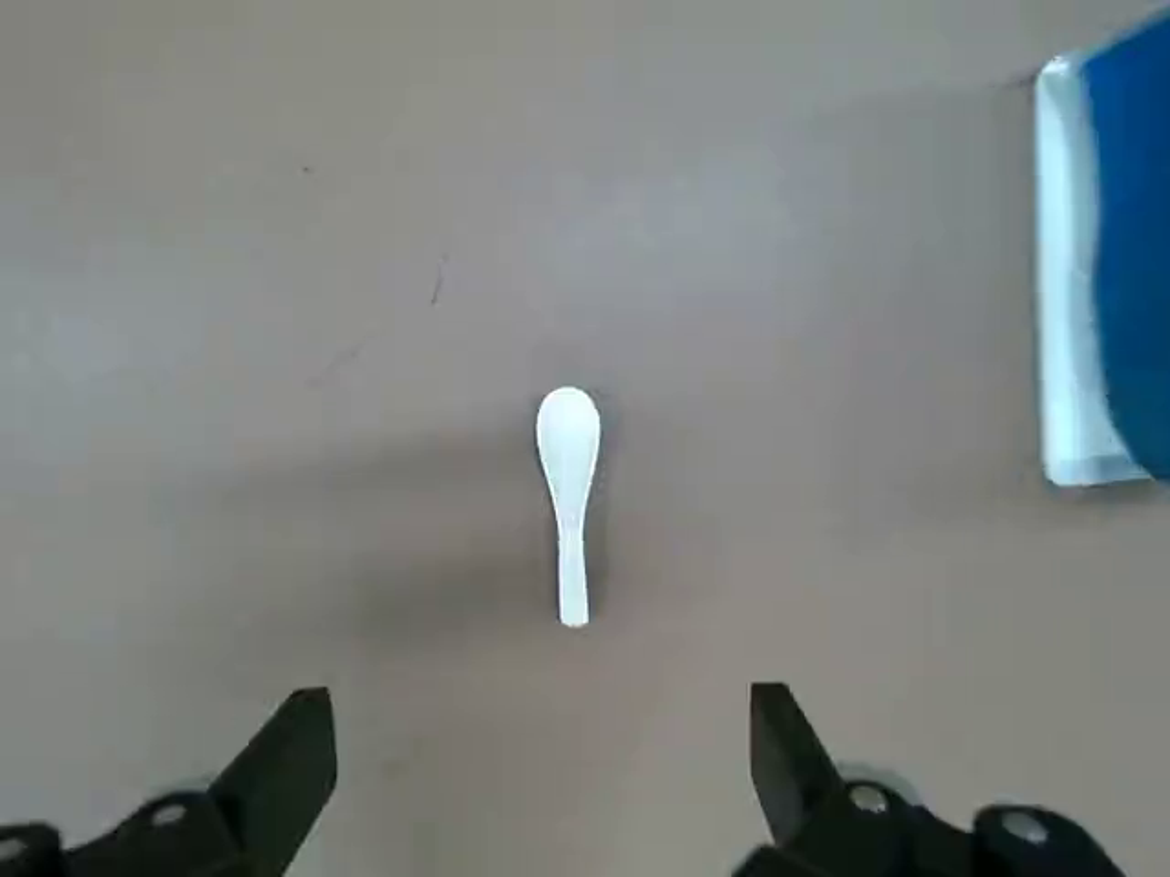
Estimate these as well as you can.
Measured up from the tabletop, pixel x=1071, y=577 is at 0 mm.
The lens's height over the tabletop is 405 mm.
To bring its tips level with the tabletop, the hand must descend 258 mm.
